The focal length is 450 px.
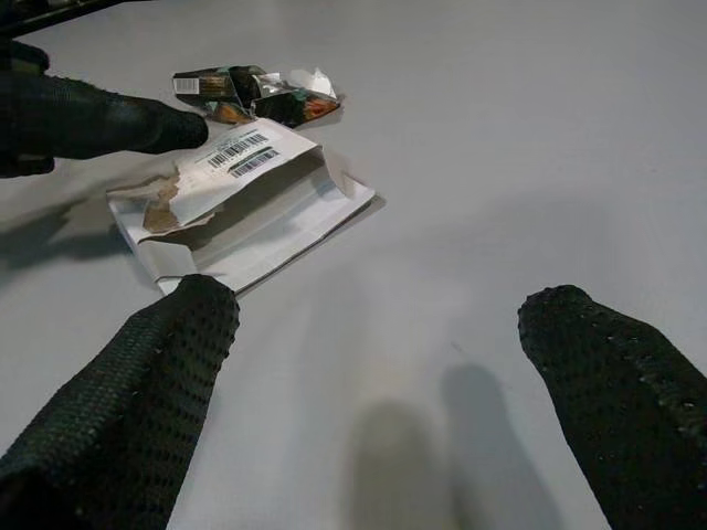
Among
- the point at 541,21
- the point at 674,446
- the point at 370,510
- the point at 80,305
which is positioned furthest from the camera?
the point at 541,21

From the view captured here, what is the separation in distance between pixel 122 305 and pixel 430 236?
0.460ft

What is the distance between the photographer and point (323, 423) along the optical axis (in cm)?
13.7

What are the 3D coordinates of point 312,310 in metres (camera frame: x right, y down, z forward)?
(-0.017, 0.019, 0.174)

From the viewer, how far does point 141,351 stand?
68 mm

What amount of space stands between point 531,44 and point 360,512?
338 mm

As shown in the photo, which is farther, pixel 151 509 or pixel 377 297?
pixel 377 297

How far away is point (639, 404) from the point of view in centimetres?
6.6

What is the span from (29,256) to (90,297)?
0.238ft

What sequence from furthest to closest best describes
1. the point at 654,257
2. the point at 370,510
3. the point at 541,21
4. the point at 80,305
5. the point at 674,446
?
the point at 541,21 > the point at 80,305 > the point at 654,257 > the point at 370,510 > the point at 674,446

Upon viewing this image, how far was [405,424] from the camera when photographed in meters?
0.132

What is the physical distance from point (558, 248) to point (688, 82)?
159mm

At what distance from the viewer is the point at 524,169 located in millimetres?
215

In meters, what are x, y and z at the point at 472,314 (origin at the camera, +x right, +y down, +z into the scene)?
(0.041, 0.018, 0.157)

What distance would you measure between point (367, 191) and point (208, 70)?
0.620 ft

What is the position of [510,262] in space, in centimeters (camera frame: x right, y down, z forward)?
(6.0, 0.0, 17.2)

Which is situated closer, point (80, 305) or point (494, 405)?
point (494, 405)

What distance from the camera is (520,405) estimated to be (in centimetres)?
12.9

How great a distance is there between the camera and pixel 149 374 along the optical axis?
66 millimetres

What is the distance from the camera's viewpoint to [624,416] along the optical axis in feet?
0.225

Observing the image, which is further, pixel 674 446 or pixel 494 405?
pixel 494 405

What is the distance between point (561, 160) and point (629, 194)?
0.037 metres

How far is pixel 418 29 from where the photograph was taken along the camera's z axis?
1.359 feet
